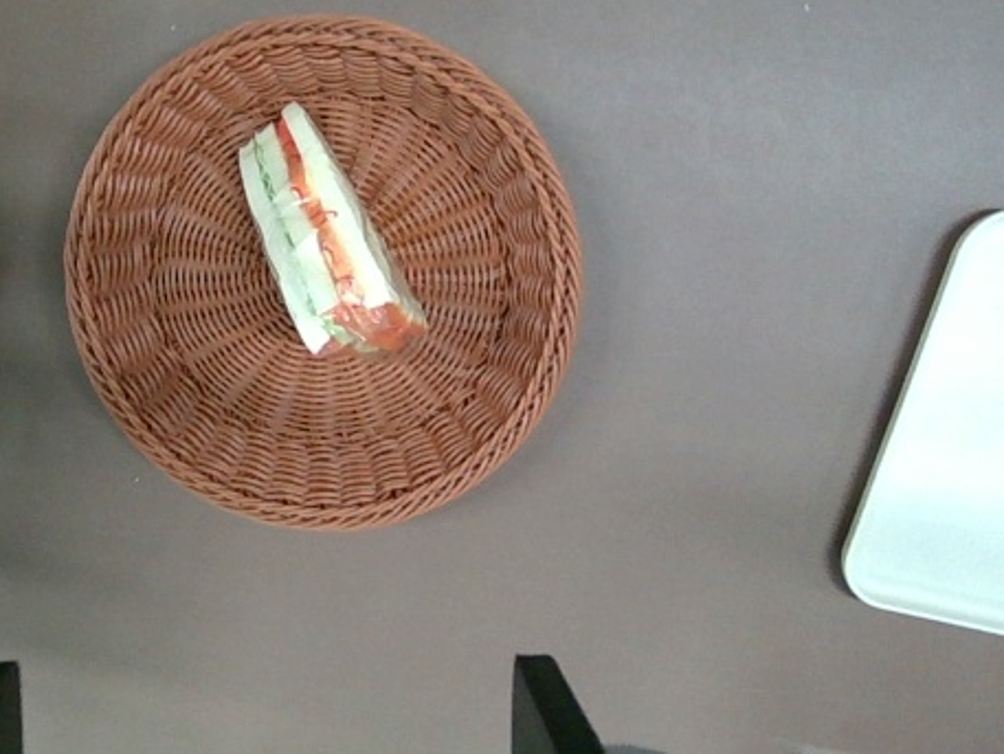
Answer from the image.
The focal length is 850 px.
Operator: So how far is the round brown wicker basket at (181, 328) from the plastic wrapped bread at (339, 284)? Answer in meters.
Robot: The Euclidean distance from the round brown wicker basket at (181, 328) to the plastic wrapped bread at (339, 284) measures 0.159 m.
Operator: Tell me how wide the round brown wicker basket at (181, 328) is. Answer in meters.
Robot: The real width of the round brown wicker basket at (181, 328) is roughly 0.289 m.
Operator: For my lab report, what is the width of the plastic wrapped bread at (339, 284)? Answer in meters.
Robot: A gripper closing on the plastic wrapped bread at (339, 284) needs an opening of about 0.056 m.
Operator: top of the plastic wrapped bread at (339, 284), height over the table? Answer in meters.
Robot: The top of the plastic wrapped bread at (339, 284) is 0.123 m above the table.
